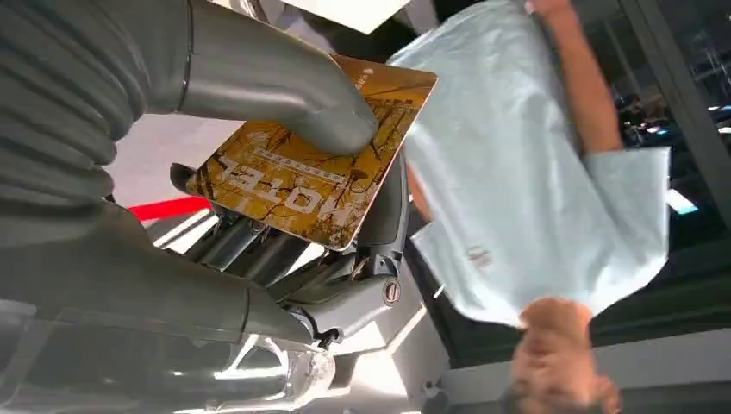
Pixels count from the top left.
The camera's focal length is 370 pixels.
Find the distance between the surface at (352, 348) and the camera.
3307 mm, roughly.
